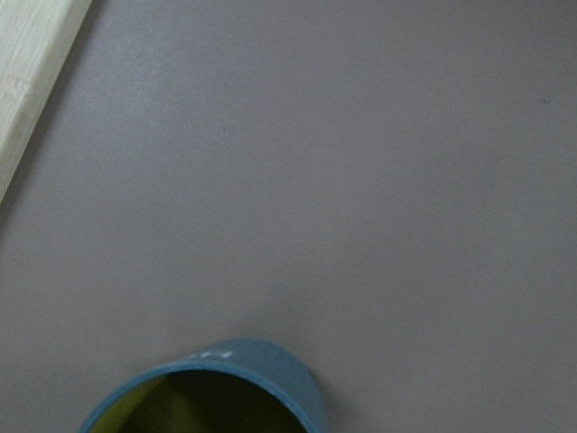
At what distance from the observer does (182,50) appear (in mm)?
274

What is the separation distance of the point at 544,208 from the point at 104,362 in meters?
0.250

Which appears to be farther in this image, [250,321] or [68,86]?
[68,86]

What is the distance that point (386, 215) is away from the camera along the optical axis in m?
0.253

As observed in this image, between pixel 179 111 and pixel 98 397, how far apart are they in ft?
0.537

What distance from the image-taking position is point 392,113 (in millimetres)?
261

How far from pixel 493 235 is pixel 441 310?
4.9 centimetres

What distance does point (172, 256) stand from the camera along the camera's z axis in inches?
10.13

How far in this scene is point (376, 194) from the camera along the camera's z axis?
0.255 m

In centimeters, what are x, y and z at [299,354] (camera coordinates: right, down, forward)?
(0.6, 7.3, 24.6)

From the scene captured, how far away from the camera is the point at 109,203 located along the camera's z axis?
0.866 feet

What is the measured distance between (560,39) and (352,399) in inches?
8.94

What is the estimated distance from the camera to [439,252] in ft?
0.816

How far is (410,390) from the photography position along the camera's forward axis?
240 millimetres

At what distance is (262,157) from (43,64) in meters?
0.134

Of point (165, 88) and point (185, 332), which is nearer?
point (185, 332)

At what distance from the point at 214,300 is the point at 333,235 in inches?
2.89

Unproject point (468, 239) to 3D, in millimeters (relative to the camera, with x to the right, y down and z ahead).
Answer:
(96, 12, 249)

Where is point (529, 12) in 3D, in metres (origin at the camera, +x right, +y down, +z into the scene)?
(0.135, -0.115, 0.264)

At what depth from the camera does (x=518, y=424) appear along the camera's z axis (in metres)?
0.234
